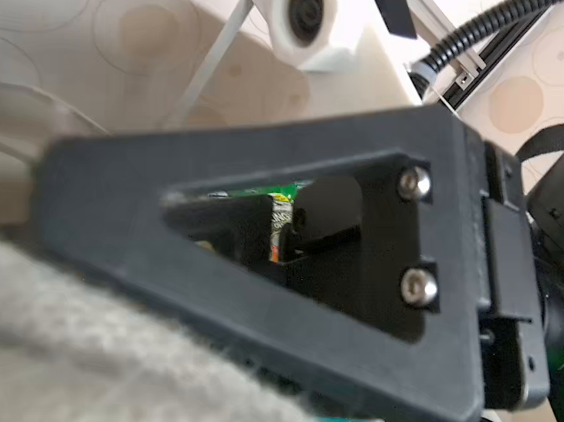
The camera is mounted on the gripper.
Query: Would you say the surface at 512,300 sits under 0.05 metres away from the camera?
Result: no
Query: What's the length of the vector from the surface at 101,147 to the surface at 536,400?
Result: 0.098 metres
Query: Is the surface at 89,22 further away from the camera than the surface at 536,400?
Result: yes
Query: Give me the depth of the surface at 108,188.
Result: 0.069 metres
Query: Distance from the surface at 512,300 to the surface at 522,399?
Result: 0.020 metres
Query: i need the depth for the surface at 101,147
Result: 0.071 metres
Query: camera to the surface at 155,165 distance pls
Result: 0.073 metres
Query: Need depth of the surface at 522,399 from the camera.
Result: 0.087 metres
